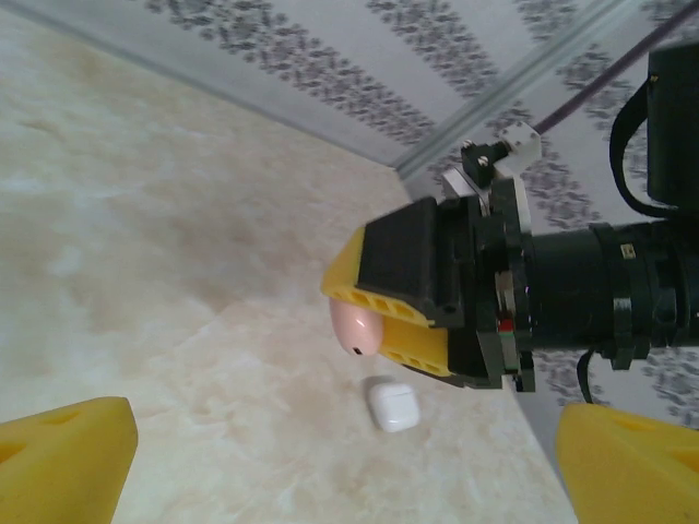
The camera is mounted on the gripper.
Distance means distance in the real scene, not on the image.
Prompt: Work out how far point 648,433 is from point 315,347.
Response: about 326 millimetres

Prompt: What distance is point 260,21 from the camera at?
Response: about 461 millimetres

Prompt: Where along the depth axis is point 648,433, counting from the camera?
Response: about 72 millimetres

